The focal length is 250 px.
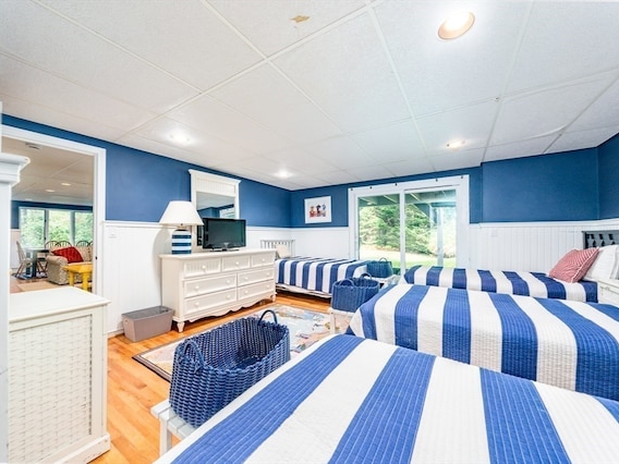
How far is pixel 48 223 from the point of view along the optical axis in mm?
7555

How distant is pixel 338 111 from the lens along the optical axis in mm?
2195

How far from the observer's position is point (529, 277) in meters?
2.76

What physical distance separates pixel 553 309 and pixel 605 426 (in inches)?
50.4

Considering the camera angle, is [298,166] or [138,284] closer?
[138,284]

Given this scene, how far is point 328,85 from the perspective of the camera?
5.89 ft

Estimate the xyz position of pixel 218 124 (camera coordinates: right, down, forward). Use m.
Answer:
(-0.88, -1.04, 2.39)

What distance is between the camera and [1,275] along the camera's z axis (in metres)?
0.65

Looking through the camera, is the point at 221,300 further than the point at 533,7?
Yes

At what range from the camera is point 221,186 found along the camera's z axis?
4039mm

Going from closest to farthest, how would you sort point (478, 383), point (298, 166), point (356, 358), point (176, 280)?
point (478, 383) → point (356, 358) → point (176, 280) → point (298, 166)

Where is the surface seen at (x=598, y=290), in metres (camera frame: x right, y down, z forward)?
(2.44, 0.49, 2.18)

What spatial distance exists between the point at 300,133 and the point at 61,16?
1826 mm

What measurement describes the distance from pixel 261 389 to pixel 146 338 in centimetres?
249

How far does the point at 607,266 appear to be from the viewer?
2.23 metres

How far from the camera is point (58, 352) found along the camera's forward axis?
3.77 ft

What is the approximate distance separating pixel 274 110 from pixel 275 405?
213 centimetres

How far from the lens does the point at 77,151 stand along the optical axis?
101 inches

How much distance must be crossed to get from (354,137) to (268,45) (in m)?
1.57

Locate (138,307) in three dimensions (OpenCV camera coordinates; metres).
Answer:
(-2.03, 0.90, 2.92)

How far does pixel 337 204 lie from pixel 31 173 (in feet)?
17.7

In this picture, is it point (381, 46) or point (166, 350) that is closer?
point (381, 46)

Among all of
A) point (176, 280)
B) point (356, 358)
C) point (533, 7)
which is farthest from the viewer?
point (176, 280)
